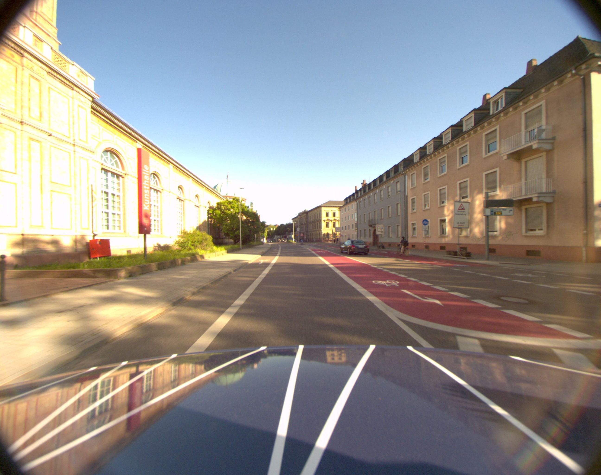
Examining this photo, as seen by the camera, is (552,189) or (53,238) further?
(552,189)

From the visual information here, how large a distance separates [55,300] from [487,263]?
19402mm

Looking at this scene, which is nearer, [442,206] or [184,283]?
[184,283]

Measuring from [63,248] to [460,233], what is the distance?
2953 centimetres

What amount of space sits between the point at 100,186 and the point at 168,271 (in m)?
8.59

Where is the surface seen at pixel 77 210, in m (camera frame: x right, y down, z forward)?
(-11.77, -1.57, 11.07)

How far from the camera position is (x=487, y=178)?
18.1m

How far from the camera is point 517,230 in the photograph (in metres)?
15.7

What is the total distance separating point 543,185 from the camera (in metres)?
13.8

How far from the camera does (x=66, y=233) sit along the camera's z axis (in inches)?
418

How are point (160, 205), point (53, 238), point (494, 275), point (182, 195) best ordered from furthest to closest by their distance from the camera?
point (182, 195) → point (160, 205) → point (53, 238) → point (494, 275)

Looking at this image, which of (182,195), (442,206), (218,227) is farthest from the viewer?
(218,227)

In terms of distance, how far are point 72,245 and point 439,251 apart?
29.3 metres

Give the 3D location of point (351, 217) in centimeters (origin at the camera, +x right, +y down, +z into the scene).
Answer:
(1353, -601, 5703)

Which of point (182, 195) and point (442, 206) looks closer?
point (442, 206)

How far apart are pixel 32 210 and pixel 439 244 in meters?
31.1

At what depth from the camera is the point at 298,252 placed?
988 inches

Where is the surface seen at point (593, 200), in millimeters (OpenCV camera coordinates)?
(16246, -2216, 11742)

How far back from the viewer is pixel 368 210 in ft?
149

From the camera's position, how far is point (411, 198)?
96.4ft

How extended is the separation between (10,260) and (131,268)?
4.39m

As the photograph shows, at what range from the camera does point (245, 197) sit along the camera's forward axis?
253ft

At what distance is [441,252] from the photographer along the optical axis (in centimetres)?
2183
